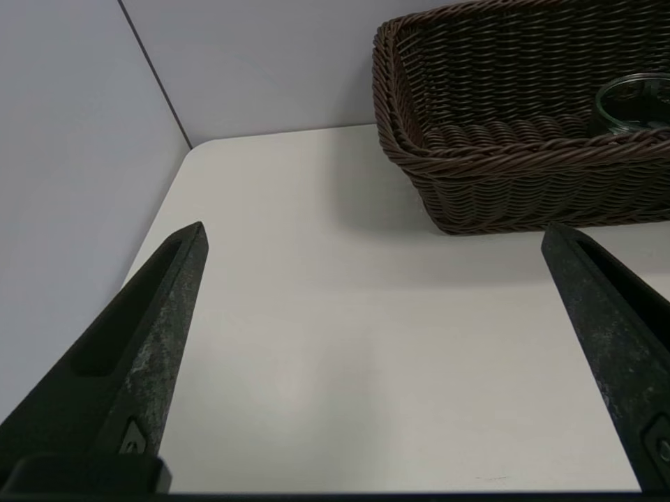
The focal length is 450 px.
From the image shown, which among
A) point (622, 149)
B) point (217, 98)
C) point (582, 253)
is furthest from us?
point (217, 98)

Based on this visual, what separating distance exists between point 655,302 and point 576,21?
1.190 feet

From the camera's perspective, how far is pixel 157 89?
0.446 metres

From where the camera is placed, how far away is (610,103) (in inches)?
13.76

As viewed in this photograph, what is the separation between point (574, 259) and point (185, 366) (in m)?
0.271

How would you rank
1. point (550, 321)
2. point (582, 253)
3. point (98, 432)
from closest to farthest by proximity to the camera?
point (98, 432) → point (582, 253) → point (550, 321)

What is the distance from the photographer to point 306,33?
1.325 ft

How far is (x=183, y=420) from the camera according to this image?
0.931ft

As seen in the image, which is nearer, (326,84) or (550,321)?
(550,321)

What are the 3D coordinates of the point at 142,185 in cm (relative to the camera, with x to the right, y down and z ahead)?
(-17.8, -6.1, 41.4)

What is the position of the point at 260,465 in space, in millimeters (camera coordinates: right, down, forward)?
(-43, 123, 258)

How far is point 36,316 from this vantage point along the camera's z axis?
0.964ft

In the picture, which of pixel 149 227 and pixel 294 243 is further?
pixel 149 227

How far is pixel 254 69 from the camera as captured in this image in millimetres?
433

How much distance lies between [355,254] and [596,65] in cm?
26.3

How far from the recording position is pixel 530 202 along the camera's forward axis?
0.297 meters

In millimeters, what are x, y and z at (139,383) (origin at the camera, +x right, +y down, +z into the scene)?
(-33, 23, 76)

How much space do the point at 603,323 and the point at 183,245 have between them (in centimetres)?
9.3

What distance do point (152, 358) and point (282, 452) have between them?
0.665ft

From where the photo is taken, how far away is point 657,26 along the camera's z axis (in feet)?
1.175

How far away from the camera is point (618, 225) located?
0.323 m

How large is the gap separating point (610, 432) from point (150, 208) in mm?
395

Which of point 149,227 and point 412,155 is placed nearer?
point 412,155
